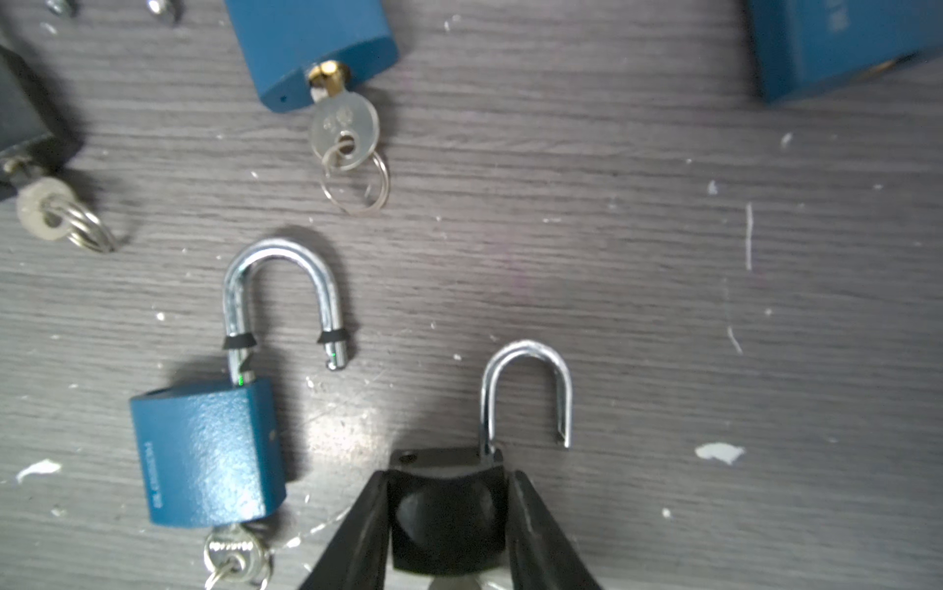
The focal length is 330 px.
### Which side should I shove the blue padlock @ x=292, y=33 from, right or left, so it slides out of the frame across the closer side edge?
right

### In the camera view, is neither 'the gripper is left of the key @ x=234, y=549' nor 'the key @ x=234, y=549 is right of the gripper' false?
no

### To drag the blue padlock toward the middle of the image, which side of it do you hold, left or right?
right

